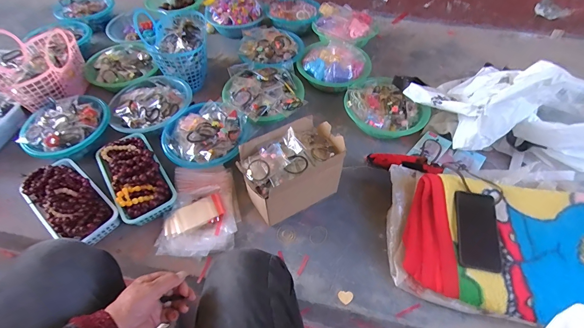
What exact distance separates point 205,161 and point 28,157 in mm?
523

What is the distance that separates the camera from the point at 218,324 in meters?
0.437

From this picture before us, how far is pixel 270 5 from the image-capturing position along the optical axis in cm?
120.7

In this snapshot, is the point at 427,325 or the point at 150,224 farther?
the point at 150,224

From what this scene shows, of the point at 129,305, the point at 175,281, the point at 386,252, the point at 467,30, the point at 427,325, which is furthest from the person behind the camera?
the point at 467,30

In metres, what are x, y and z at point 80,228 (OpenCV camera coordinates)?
(-0.469, 0.145, 0.690)

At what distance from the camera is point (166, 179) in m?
0.791

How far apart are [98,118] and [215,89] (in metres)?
0.409

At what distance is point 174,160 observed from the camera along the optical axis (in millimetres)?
824

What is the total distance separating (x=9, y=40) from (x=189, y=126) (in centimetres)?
78.2

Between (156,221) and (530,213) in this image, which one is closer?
(530,213)

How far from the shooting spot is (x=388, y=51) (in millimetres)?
1188

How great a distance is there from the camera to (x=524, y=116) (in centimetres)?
77.7

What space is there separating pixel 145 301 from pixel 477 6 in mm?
1489

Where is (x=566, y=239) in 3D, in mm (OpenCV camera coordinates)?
(559, 155, 633)

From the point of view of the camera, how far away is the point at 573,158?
0.770 meters

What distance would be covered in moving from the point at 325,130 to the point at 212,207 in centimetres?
33.4

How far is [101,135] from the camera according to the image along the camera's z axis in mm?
864

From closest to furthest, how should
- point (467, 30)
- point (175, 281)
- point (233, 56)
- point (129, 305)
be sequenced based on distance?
point (129, 305), point (175, 281), point (233, 56), point (467, 30)

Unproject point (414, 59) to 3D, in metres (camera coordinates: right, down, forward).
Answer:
(0.440, -0.373, 1.110)

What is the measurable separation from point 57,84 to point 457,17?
4.883 feet

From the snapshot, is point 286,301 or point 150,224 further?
point 150,224

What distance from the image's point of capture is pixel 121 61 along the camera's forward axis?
1.017m
